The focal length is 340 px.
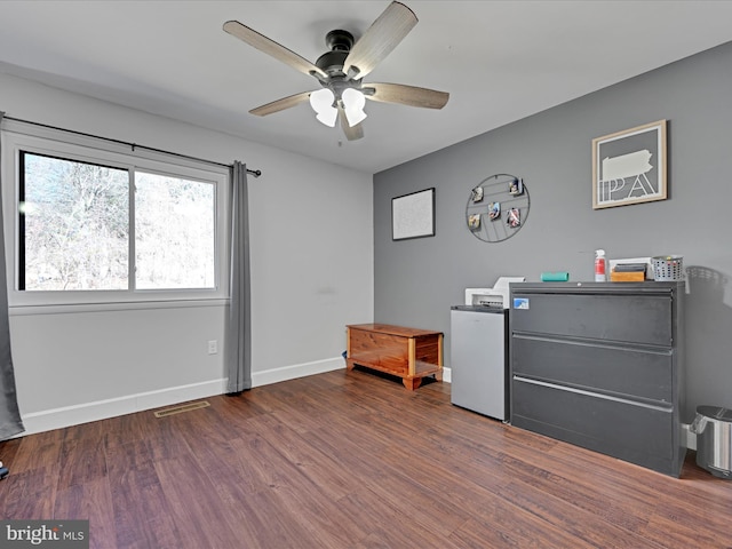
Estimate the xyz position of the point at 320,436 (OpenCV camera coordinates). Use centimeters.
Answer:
(-32, 113, 240)

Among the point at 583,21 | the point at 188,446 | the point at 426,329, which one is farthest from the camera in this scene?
the point at 426,329

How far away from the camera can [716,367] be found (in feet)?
6.87

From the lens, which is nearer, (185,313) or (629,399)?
(629,399)

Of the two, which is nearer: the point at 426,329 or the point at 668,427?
the point at 668,427

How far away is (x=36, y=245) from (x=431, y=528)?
317 cm

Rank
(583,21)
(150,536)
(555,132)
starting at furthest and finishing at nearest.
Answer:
(555,132)
(583,21)
(150,536)

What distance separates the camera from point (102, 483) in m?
1.84

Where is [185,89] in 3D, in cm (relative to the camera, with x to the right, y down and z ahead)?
(-135, -139, 259)

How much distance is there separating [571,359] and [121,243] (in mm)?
3534

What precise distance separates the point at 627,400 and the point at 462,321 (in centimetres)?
120

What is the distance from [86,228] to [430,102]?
2747 millimetres

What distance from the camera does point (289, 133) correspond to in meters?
3.35

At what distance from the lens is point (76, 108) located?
263 centimetres

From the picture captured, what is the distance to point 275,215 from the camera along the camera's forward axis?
3729 millimetres

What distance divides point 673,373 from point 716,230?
95 centimetres

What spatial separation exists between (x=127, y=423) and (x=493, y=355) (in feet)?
9.37

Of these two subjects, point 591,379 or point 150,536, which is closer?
point 150,536

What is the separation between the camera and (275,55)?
5.65 ft

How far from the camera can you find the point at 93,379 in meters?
2.67

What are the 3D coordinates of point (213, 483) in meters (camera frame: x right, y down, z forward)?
(-0.82, 1.12, 1.85)

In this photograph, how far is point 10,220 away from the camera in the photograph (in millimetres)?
2395

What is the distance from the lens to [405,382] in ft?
11.3
